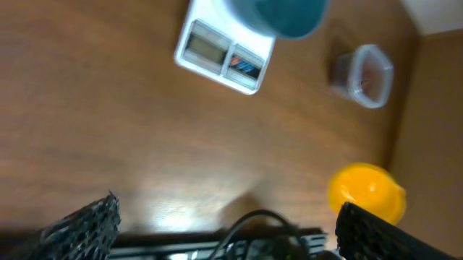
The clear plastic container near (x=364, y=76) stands 7.4 centimetres high.
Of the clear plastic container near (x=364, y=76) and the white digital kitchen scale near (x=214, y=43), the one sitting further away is the clear plastic container.
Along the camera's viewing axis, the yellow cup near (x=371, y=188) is 24.2 centimetres out.
